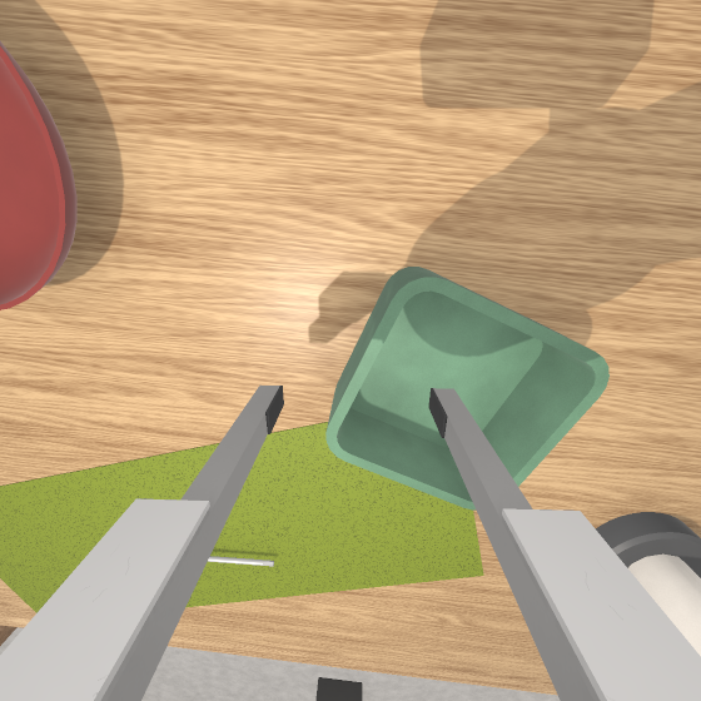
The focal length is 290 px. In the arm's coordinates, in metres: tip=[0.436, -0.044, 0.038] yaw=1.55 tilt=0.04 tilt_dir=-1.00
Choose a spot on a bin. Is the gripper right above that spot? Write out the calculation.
Bin: pixel (466, 358)
Going straight down, the gripper lands at: (356, 387)
Gap right in the picture ≈ 0.074 m
Gap up in the picture ≈ -0.001 m
Picture right, in the arm's axes = (cos(yaw), sin(yaw)) = (cos(1.55), sin(1.55)) = (0.021, 1.000)
Picture up, in the arm's axes = (-sin(yaw), cos(yaw)) = (-1.000, 0.021)
Move = gap right · picture right + gap up · picture up = 0.074 · (0.021, 1.000) + (-0.001) · (-1.000, 0.021) = (0.003, 0.074) m
Goal = tip + move = (0.436, -0.044) + (0.003, 0.074) = (0.439, 0.030) m
Distance to move = √(0.003² + 0.074²) = 0.074 m
Lined up (within 0.02 m)? 0.074 ≥ 0.02, so no
